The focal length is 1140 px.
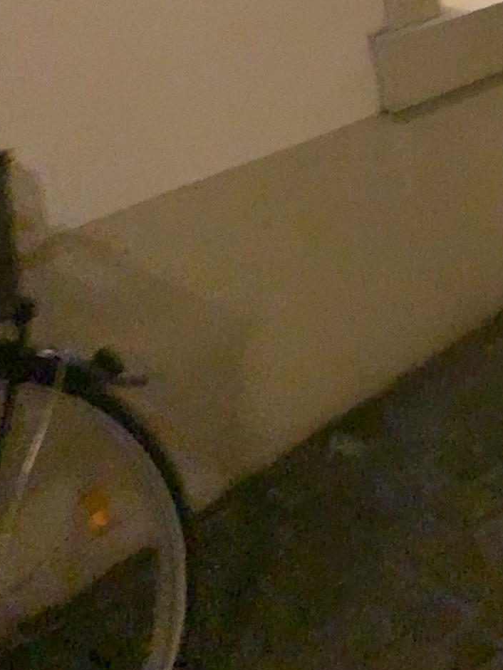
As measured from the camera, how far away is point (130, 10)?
5.85ft

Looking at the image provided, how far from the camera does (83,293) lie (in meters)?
1.87

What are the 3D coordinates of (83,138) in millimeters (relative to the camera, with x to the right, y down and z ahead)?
(-269, -313, 1798)

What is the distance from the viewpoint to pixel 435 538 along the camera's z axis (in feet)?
6.50

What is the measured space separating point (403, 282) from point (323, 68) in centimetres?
51

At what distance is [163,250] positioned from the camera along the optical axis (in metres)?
1.95

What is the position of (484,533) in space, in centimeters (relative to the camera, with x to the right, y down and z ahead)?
(39, 33, 196)

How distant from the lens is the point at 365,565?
6.42ft

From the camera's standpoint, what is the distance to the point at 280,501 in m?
2.15

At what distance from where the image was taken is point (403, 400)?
2355 mm

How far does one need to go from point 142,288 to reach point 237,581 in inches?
20.6

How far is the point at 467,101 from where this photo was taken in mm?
2333

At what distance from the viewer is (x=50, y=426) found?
189 cm

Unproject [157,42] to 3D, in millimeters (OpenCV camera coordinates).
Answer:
(-155, -480, 1831)
